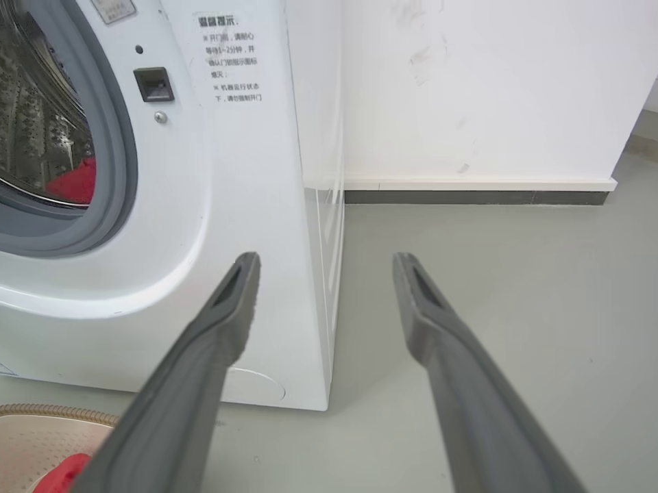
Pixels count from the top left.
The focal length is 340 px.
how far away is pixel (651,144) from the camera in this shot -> 40.9 inches
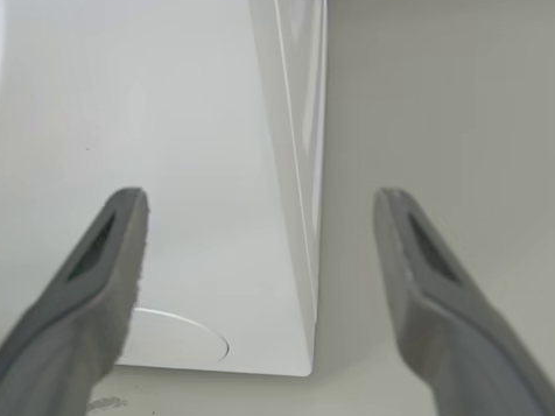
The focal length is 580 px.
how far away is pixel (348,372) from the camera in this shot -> 19.4 inches
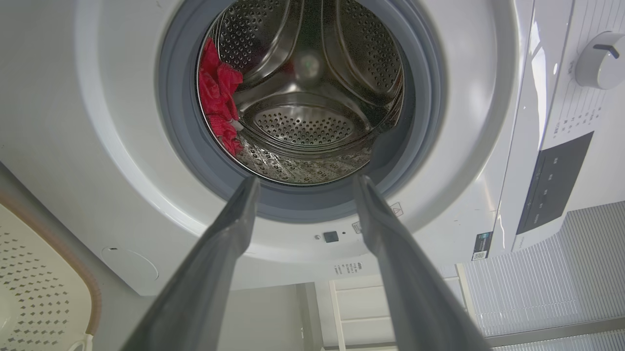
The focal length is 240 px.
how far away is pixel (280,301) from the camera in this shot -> 51.5 inches
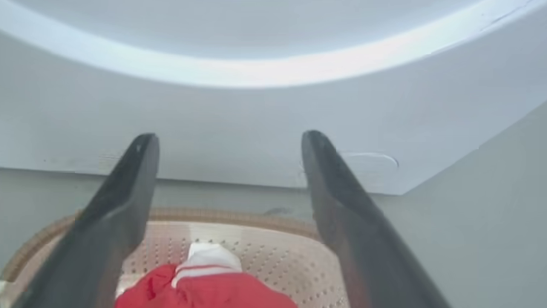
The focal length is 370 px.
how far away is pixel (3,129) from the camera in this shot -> 13.1 inches
